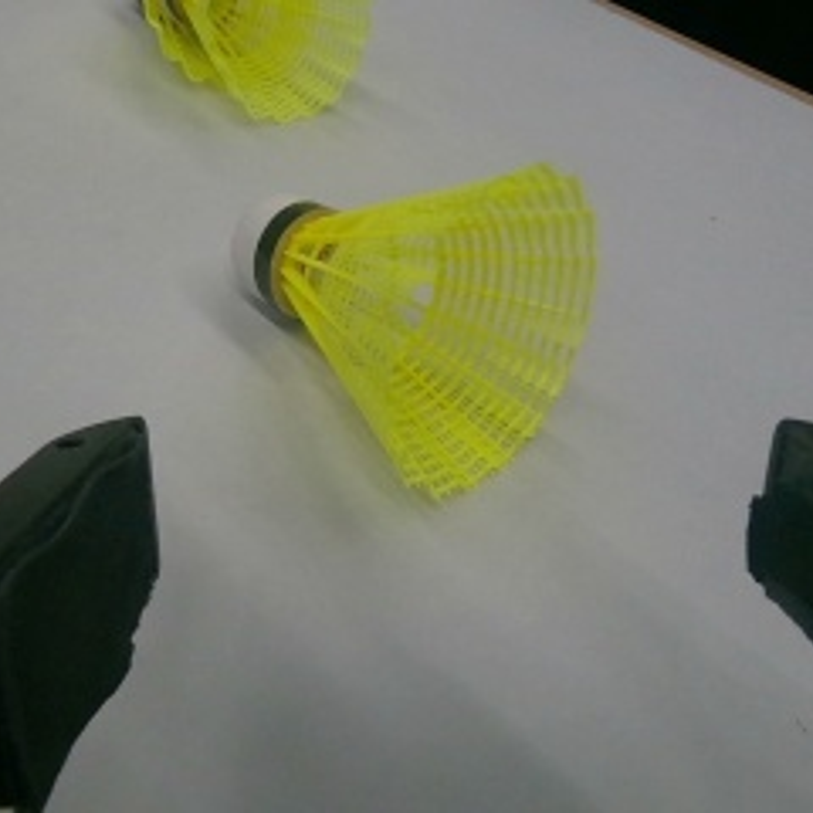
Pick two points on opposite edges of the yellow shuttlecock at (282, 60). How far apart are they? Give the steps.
Actual size ≈ 6.4 cm
Opposite edges: (177, 60), (357, 60)
Size in the image = 357 − 177 = 180 px
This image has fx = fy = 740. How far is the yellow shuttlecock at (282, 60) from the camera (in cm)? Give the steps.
Depth = focal length × actual size ÷ size in the image = 740 × 6.4 ÷ 180 = 26.3 cm
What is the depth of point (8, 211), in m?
0.189
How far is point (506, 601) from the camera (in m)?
0.138
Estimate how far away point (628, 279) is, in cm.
22.6
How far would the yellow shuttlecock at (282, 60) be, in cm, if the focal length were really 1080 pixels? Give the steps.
Depth = focal length × actual size ÷ size in the image = 1080 × 6.4 ÷ 180 = 38.4 cm
